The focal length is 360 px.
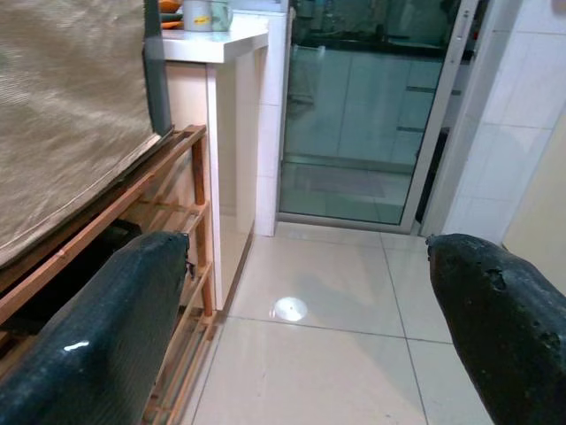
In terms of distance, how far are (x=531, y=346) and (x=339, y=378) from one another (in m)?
0.93

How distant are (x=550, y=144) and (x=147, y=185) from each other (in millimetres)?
1178

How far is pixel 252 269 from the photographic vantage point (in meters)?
1.22

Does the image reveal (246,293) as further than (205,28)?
Yes

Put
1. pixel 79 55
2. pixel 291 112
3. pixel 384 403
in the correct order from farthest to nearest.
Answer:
pixel 291 112
pixel 384 403
pixel 79 55

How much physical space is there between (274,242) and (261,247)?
6.1 centimetres

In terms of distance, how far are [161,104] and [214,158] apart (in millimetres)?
226

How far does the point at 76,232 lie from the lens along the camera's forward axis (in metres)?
0.39

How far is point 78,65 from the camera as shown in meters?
0.36

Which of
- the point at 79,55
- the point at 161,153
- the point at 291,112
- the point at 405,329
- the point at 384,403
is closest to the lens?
the point at 79,55

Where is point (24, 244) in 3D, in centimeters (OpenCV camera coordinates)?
(-23.1, 3.0, 31.8)

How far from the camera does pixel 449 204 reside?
1.25 metres

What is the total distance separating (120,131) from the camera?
0.45m

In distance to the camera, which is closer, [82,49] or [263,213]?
[82,49]

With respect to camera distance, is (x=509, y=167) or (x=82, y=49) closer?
(x=82, y=49)

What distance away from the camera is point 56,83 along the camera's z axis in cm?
33.6

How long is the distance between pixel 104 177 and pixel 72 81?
11.0cm

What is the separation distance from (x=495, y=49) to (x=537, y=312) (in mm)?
1255

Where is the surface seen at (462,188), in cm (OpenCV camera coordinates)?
(60.4, -7.5, 120.7)

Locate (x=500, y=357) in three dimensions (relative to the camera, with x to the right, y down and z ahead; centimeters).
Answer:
(4.3, 2.9, 7.1)

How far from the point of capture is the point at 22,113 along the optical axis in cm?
30.4

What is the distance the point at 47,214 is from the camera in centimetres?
34.0

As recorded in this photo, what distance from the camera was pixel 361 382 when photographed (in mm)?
893
